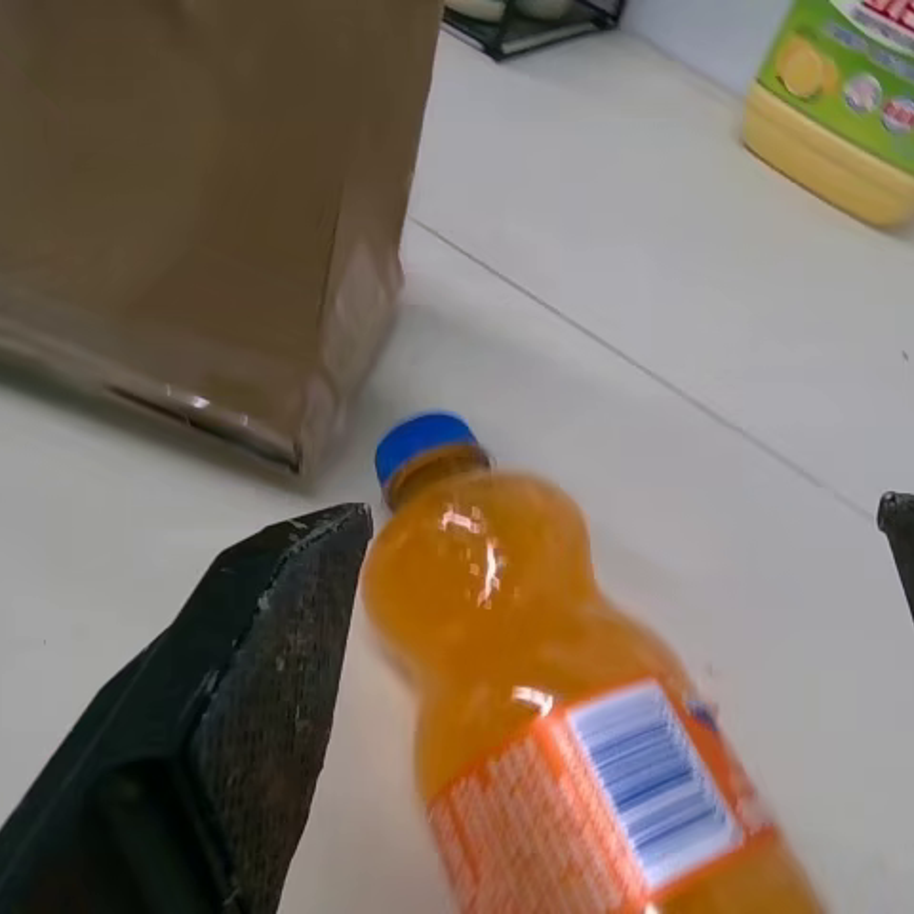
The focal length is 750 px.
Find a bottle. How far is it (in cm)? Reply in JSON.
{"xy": [583, 785], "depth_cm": 13.2}
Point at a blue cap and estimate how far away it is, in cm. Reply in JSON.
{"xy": [421, 433], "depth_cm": 20.0}
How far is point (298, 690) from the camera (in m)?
0.076
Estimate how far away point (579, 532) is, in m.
0.185
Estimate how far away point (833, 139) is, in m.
0.489
